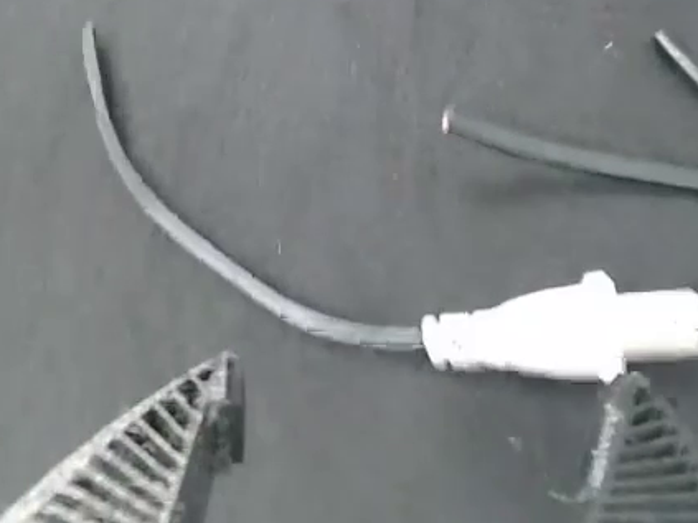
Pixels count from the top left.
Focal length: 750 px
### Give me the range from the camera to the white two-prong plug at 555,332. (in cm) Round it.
Relative to the camera, the white two-prong plug at 555,332 sits at a depth of 16 centimetres.

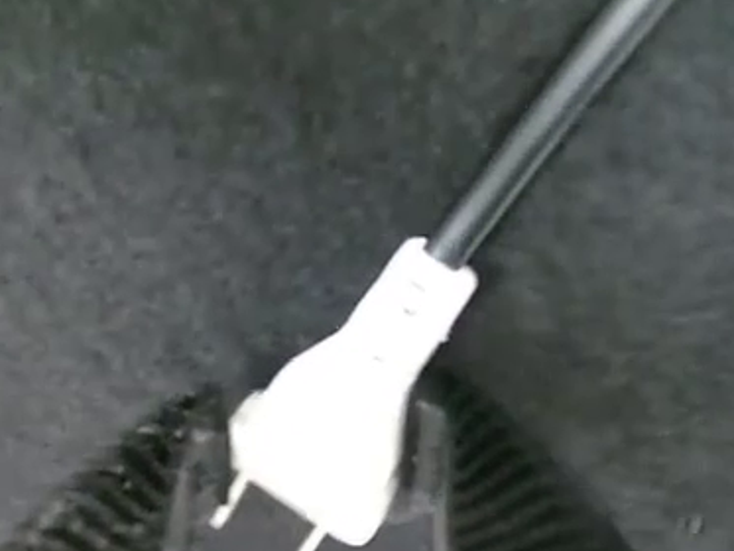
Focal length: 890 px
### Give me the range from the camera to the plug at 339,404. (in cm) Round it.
Relative to the camera, the plug at 339,404 sits at a depth of 12 centimetres.

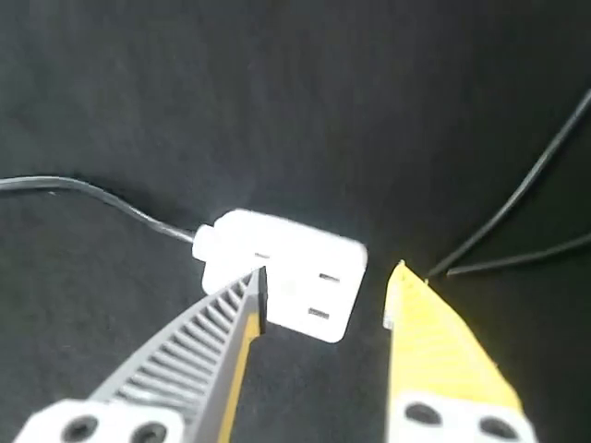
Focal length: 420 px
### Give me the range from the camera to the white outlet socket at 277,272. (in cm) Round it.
Relative to the camera, the white outlet socket at 277,272 sits at a depth of 15 centimetres.

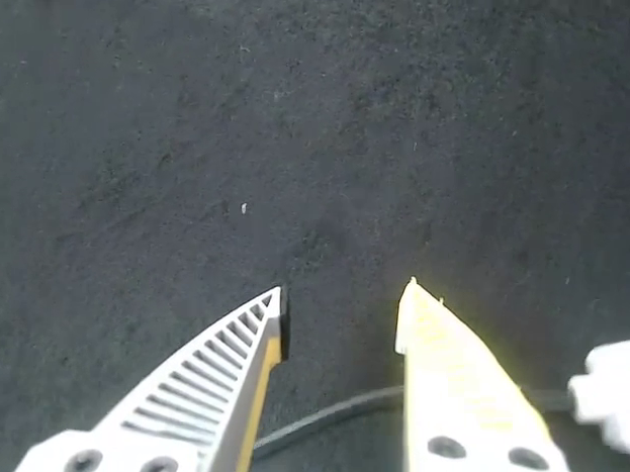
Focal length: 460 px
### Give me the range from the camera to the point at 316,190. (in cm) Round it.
Relative to the camera, the point at 316,190 sits at a depth of 18 centimetres.

